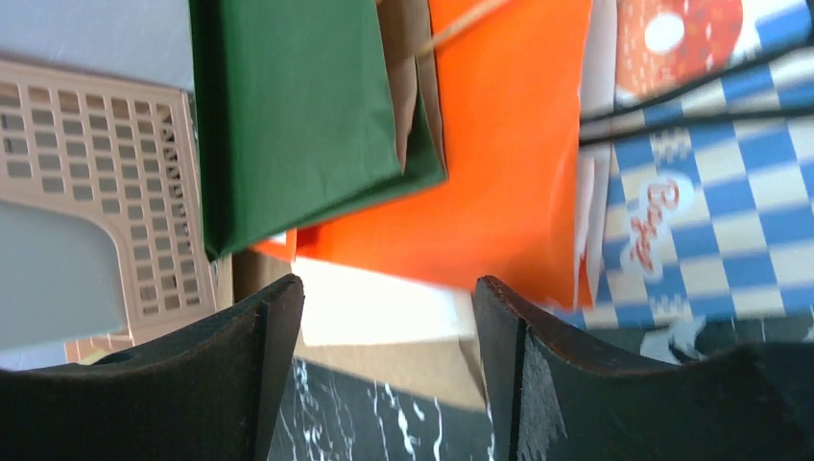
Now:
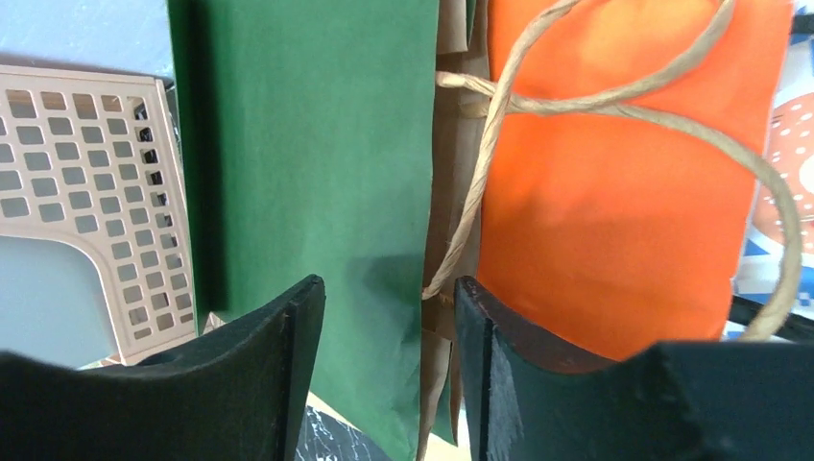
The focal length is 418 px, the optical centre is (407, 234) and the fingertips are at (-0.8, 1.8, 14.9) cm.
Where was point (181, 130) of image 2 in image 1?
[198, 118]
